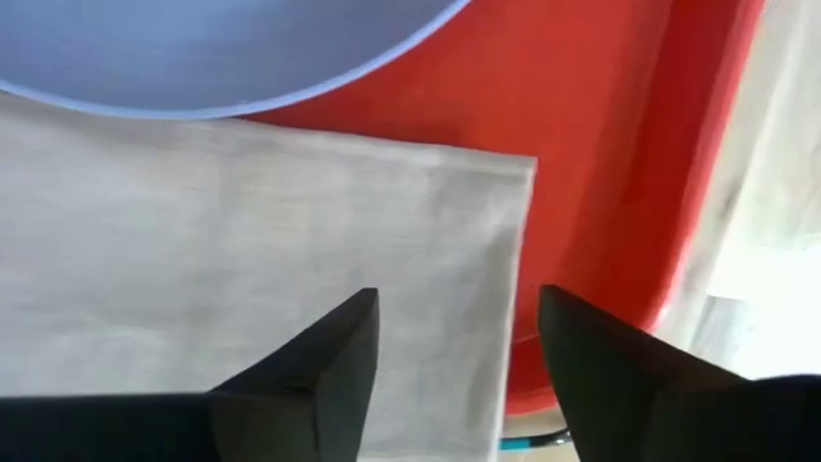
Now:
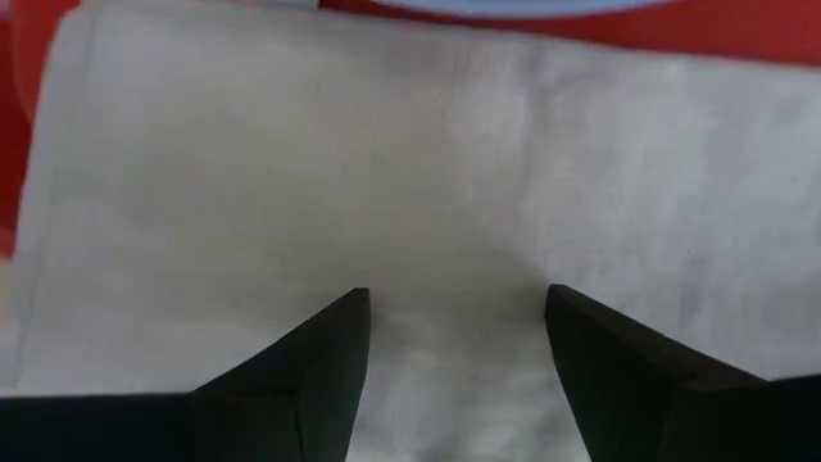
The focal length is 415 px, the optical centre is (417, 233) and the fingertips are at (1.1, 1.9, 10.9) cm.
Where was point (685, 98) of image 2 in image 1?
[328, 159]
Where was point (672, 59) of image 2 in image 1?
[315, 134]
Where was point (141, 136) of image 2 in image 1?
out of view
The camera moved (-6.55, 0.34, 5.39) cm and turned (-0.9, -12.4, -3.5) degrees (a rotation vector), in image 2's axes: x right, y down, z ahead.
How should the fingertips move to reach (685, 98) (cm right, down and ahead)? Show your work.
Same point in image 1: (328, 159)
Lens distortion: small
Corrected for the turn = (328, 159) rotated by (0.9, 12.4, 3.5) degrees = (424, 151)
Disparity in x = 424 − 685 = -261 px
Pixels from centre = 424 − 417 = 7 px
Depth = (focal length × move right − pixels from centre × move ahead) / disparity = (415 × (-6.55) − 7 × 5.39) / (-261) = (-2718.25 − 37.73) / (-261) = -2755.98 / (-261) = 10.6 cm
Right of the camera = (x − centre x) × depth / focal length = (685 − 417) × 10.6 / 415 = 6.8 cm
Down from the camera = (y − centre y) × depth / focal length = (98 − 233) × 10.6 / 415 = -3.4 cm
From the fingertips = (right, down, depth) − fingertips = (6.8, -3.4, 10.6) − (1.1, 1.9, 10.9) = (5.7, -5.3, -0.3) cm
Between the fingers? no
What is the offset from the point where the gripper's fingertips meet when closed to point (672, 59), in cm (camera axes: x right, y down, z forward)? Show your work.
Same point in image 1: (315, 134)
Lens distortion: small
Corrected for the turn = (315, 134) rotated by (0.9, 12.4, 3.5) degrees = (413, 127)
Disparity in x = 413 − 672 = -259 px
Pixels from centre = 413 − 417 = -4 px
Depth = (focal length × move right − pixels from centre × move ahead) / disparity = (415 × (-6.55) − (-4) × 5.39) / (-259) = (-2718.25 − (-21.56)) / (-259) = -2696.69 / (-259) = 10.4 cm
Right of the camera = (x − centre x) × depth / focal length = (672 − 417) × 10.4 / 415 = 6.4 cm
Down from the camera = (y − centre y) × depth / focal length = (59 − 233) × 10.4 / 415 = -4.4 cm
From the fingertips = (right, down, depth) − fingertips = (6.4, -4.4, 10.4) − (1.1, 1.9, 10.9) = (5.3, -6.3, -0.5) cm
Between the fingers? no
